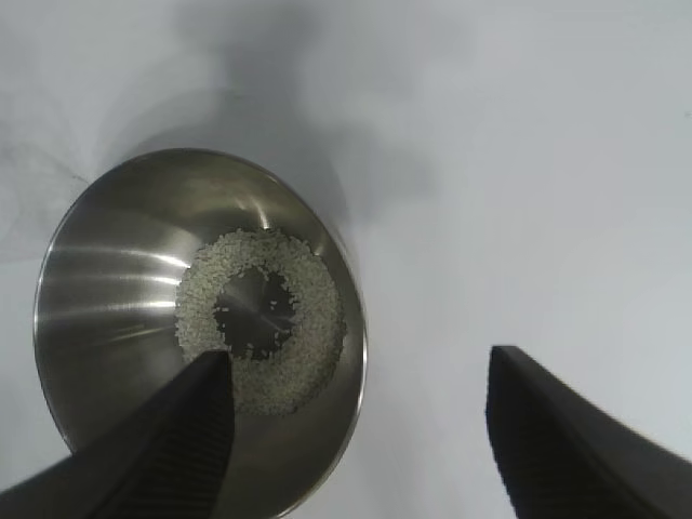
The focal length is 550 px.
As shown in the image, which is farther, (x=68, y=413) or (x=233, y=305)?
(x=233, y=305)

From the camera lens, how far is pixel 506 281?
35.1 centimetres

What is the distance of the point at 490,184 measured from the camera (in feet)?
1.17

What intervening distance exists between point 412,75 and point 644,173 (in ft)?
0.51

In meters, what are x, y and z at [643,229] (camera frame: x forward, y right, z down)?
(0.333, 0.175, -0.011)

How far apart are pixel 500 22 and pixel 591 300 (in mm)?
185

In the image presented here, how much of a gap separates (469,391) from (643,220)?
148 millimetres

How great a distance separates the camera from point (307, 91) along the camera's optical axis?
39.1 cm

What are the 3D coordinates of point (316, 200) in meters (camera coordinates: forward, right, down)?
(0.385, -0.023, -0.033)

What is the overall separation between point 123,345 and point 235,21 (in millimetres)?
242

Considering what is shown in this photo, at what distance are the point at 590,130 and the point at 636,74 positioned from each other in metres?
0.04

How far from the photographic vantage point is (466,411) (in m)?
0.35

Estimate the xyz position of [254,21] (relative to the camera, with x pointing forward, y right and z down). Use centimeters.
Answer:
(40.4, -6.9, -16.4)

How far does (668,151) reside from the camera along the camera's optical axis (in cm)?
33.2

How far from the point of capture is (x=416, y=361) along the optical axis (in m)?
0.36

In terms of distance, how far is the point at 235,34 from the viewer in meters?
0.41

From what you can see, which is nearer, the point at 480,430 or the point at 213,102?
the point at 480,430

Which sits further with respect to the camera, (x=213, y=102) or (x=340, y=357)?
(x=213, y=102)

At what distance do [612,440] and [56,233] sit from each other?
0.33m

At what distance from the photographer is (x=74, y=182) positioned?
1.428 ft

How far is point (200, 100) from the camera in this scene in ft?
1.35
